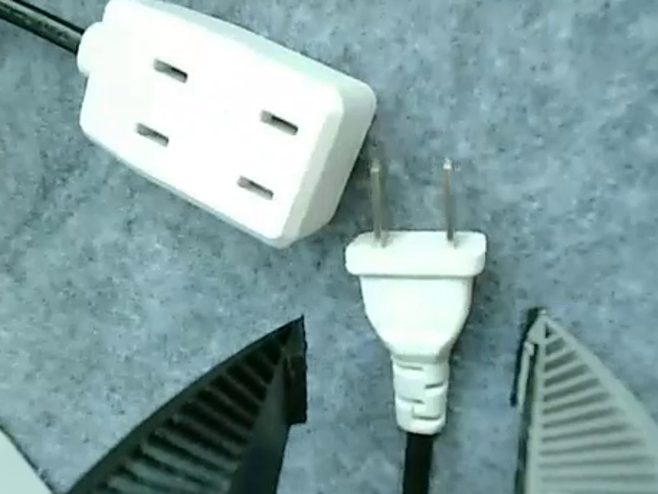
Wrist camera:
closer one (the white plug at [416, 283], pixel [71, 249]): the white plug at [416, 283]
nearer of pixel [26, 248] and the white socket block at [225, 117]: the white socket block at [225, 117]
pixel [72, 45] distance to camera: 13.3 centimetres
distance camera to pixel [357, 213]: 12.6 centimetres
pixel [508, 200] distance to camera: 11.6 centimetres
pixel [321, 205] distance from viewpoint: 11.4 centimetres
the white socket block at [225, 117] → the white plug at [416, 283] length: 4.4 centimetres
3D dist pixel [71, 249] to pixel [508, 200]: 10.3 centimetres
